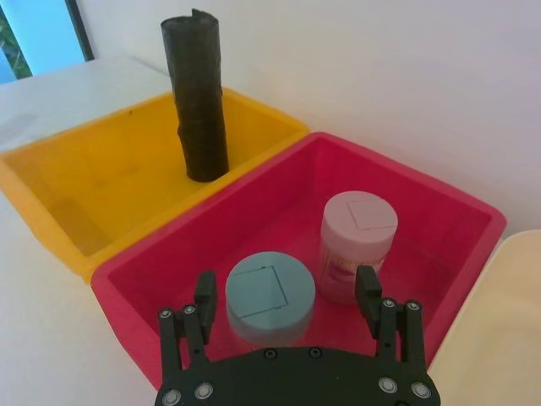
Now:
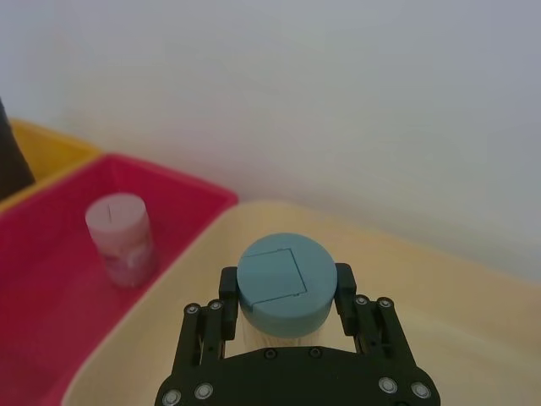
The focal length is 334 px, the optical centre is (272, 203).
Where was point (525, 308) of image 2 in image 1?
out of view
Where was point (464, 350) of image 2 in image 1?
out of view
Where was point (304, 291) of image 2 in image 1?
moved
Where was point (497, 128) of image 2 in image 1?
out of view
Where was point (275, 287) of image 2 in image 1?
moved
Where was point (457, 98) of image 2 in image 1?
out of view
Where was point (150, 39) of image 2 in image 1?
out of view
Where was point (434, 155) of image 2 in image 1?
out of view
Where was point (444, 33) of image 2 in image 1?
out of view
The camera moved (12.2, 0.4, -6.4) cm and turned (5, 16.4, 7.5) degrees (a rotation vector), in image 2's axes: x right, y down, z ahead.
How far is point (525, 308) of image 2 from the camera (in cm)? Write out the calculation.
In image 1: out of view, so can't triangulate
Depth by eye ~ 32.4 cm
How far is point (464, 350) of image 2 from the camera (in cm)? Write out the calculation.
In image 1: out of view, so can't triangulate
Depth by eye ~ 33.6 cm
